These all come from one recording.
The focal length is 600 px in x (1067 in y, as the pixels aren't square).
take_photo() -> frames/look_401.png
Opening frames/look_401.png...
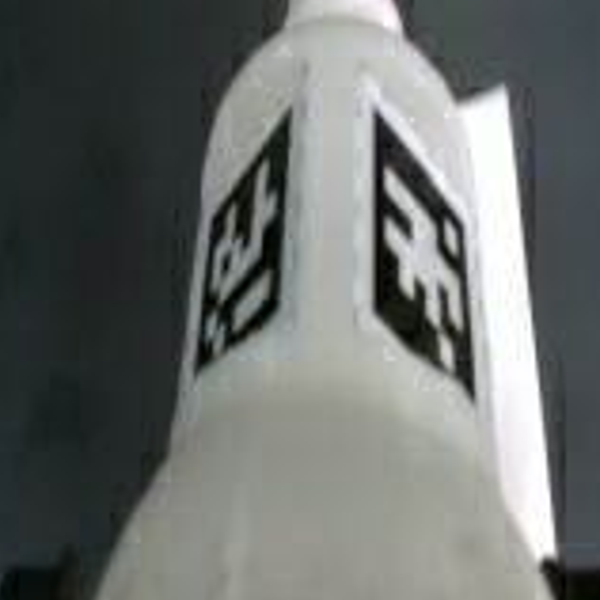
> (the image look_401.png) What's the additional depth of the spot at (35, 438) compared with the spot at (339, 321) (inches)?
~4.5 in
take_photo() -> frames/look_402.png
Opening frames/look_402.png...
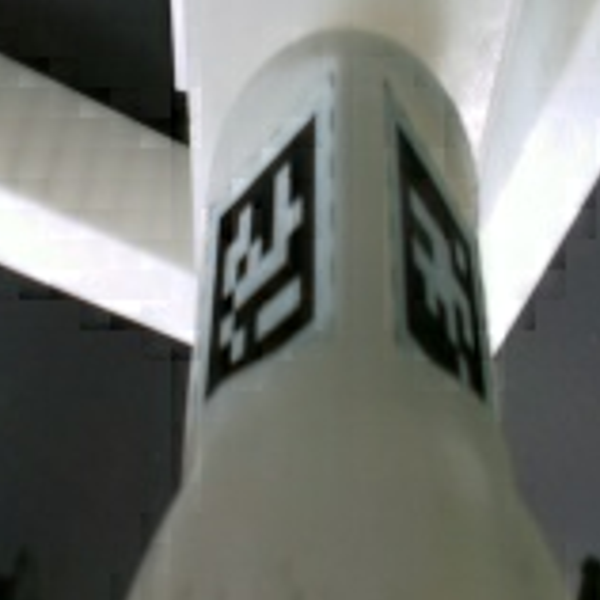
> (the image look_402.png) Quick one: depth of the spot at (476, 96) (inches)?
~4.3 in
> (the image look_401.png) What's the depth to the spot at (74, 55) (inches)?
~7.2 in
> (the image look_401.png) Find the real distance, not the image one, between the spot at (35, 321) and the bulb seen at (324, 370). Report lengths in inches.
~5.7 in
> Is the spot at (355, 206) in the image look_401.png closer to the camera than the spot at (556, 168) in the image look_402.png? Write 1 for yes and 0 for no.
1
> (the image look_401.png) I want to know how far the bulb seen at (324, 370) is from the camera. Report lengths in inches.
~2.5 in
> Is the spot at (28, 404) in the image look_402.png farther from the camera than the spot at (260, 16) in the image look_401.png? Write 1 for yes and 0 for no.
1
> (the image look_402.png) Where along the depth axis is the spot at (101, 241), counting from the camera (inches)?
~6.8 in
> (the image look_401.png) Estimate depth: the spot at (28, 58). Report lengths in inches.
~7.0 in
